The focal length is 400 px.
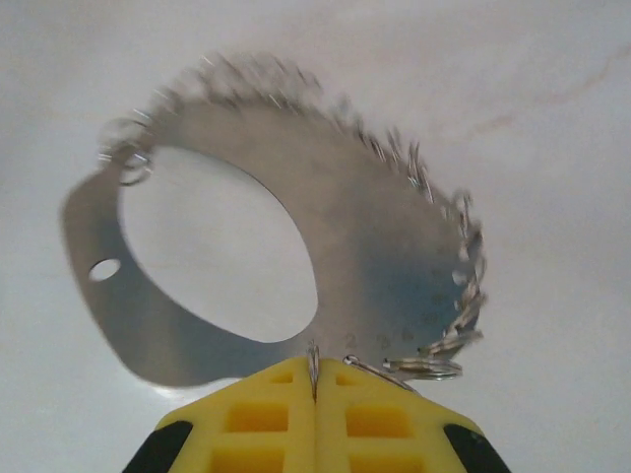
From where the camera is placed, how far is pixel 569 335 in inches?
6.81

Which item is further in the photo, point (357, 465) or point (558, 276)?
point (558, 276)

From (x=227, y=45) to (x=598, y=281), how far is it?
21.3cm

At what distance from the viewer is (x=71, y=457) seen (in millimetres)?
208

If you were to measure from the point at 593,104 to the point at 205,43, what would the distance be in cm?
19.3

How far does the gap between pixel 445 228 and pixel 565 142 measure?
0.07m

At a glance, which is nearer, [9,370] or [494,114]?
[494,114]

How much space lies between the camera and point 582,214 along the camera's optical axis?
0.18 m

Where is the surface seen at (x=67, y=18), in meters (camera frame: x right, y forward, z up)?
(-0.145, 0.230, 0.128)

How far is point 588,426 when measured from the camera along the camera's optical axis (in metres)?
0.17

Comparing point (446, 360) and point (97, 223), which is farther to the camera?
point (97, 223)

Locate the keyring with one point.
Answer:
(374, 266)

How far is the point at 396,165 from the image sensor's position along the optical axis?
19.0cm

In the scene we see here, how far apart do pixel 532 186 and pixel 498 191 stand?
1.5 centimetres

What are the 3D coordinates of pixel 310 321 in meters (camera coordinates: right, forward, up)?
(-0.003, 0.192, -0.041)

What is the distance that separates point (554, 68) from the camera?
0.18 meters

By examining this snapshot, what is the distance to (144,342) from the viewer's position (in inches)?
8.10

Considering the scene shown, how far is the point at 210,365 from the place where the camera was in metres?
0.20
